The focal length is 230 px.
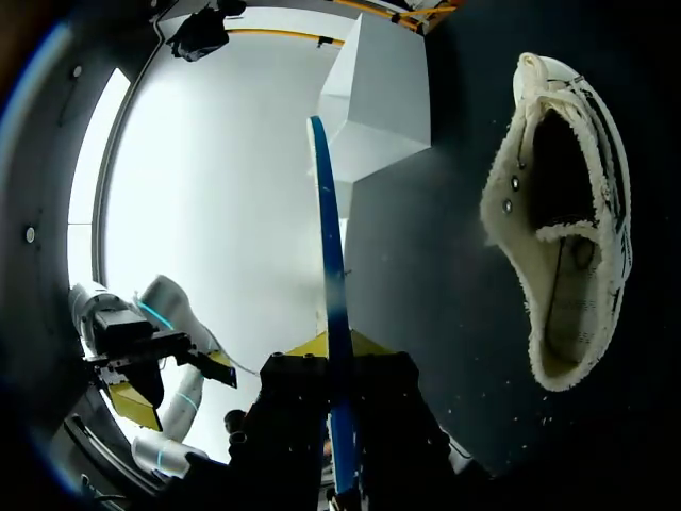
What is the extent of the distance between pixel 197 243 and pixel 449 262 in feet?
4.750

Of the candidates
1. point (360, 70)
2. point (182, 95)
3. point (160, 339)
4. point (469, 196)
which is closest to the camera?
point (160, 339)

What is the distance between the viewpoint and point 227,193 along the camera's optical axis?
127.6 centimetres

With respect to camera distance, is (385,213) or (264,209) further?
(264,209)

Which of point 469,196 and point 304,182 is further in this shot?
point 304,182

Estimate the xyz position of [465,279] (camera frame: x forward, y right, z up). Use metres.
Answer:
(0.238, 0.148, -0.031)

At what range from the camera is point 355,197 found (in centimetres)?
62.6

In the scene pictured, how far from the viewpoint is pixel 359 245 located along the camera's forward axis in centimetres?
58.1

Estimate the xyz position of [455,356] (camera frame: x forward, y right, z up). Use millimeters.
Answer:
(232, 142, -128)

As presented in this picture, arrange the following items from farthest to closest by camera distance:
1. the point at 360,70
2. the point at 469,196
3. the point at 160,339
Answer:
the point at 360,70
the point at 469,196
the point at 160,339

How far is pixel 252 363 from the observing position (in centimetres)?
135.6

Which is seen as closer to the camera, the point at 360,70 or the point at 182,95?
the point at 360,70

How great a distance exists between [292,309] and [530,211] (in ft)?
4.824

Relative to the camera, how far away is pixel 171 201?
1.155 m

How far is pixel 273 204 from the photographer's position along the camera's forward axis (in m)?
1.371

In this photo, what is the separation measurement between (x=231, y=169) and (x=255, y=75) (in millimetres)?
821

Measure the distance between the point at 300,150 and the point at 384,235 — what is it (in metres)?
1.197

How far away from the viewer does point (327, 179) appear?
0.120 metres

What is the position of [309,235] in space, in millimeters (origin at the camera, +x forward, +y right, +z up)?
(1458, -213, 114)

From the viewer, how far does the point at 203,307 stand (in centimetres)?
126.1

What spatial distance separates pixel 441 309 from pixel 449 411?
0.474ft

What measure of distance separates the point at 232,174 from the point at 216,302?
2.779ft

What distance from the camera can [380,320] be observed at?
1.433ft
